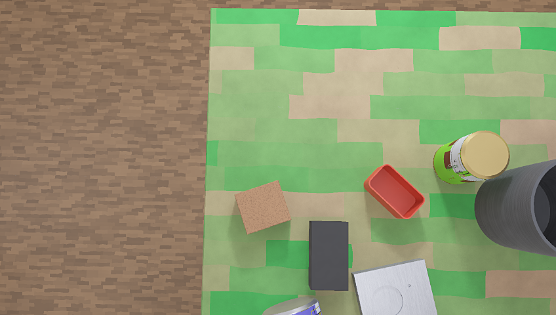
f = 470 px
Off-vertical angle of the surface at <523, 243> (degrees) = 1
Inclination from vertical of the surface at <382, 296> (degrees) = 90
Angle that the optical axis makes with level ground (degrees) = 83
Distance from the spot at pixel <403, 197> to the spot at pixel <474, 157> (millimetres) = 145
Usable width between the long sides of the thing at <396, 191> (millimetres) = 42
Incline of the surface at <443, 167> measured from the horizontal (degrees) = 90
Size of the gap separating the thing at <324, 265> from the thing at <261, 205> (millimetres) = 29
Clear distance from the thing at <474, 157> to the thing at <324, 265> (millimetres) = 164
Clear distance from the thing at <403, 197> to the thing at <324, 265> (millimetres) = 61
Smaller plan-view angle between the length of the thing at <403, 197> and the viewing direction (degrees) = 47
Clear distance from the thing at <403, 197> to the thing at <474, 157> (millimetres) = 48
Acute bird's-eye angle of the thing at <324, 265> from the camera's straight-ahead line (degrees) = 0
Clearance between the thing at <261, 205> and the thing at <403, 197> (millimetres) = 126
